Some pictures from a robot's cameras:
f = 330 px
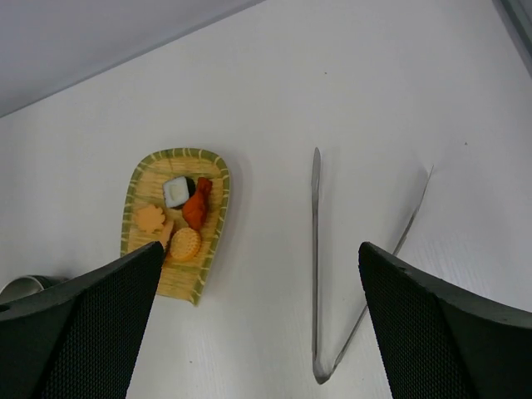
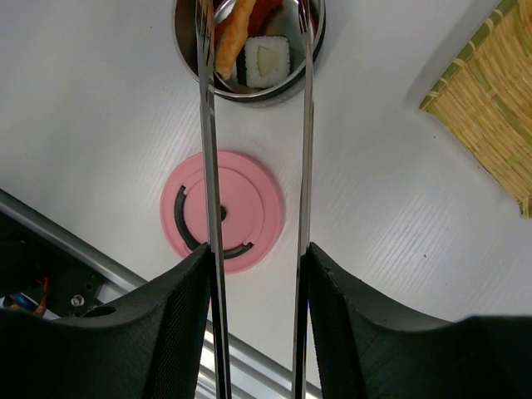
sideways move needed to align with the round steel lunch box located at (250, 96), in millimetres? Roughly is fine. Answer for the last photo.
left by 7 millimetres
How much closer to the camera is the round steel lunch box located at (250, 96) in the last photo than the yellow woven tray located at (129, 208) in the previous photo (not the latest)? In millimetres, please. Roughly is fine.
233 millimetres
